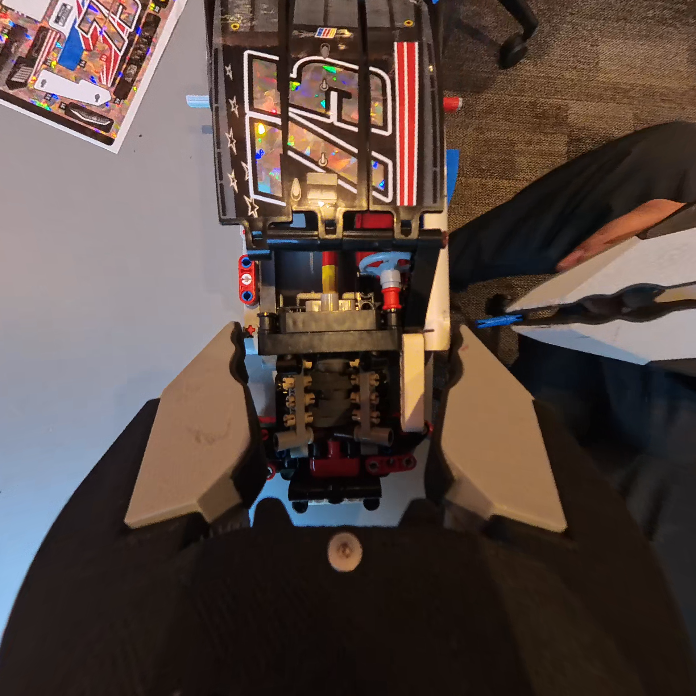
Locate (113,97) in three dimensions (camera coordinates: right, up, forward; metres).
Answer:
(-0.125, 0.134, 0.156)

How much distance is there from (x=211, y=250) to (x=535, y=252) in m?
0.47

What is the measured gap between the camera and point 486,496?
62mm

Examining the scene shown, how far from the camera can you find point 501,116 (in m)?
0.86

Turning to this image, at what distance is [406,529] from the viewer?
0.05 m

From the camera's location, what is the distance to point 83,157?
155 millimetres

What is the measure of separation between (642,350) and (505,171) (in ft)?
3.10

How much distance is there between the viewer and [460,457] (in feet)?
0.23

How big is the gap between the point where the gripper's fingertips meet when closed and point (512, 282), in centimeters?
86.2

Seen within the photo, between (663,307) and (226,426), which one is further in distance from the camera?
(663,307)

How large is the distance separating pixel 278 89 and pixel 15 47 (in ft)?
0.60

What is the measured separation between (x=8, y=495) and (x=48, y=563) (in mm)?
163

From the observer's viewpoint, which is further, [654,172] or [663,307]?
[654,172]

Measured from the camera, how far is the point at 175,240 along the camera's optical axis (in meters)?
0.16

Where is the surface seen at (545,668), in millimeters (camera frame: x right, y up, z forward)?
(26, -42, 38)

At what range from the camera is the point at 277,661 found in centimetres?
3.9

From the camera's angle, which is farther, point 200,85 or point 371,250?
point 200,85

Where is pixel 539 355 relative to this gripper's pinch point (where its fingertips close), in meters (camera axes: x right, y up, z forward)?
(0.278, -0.026, 0.271)

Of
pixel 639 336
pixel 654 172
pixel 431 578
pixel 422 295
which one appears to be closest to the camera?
pixel 431 578

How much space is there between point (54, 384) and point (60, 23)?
0.19 meters

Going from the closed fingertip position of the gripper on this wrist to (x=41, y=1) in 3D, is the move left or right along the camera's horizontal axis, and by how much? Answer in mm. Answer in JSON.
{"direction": "left", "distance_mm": 162}

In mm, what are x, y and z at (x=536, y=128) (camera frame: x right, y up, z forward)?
(560, 651, 867)

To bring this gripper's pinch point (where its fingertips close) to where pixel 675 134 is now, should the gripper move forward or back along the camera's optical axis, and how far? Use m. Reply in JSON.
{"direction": "forward", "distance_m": 0.169}

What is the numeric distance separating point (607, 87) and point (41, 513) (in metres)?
1.48

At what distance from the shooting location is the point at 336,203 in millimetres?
91

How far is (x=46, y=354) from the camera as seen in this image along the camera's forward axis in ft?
0.50

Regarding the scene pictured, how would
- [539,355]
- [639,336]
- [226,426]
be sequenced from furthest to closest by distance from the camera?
1. [539,355]
2. [639,336]
3. [226,426]
